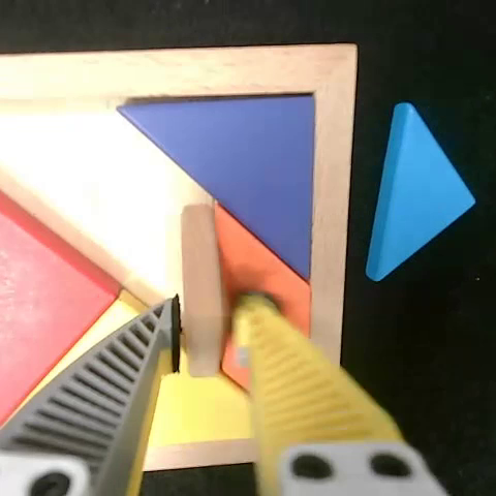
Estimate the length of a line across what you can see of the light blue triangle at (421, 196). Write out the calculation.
True size ≈ 2.3 cm
Endpoints: (379, 189), (471, 206)
Size in the image = sqrt((471 - 379)^2 + (206 - 189)^2) = 94 px
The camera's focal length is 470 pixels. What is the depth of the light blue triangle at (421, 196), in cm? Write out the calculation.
Depth = focal length * true size / size in the image = 470 * 2.3 / 94 = 11.5 cm
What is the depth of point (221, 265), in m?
0.123
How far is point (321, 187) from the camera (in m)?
0.116
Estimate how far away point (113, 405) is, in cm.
8.7
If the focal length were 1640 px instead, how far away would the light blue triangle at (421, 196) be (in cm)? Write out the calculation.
Depth = focal length * true size / size in the image = 1640 * 2.3 / 94 = 40.1 cm
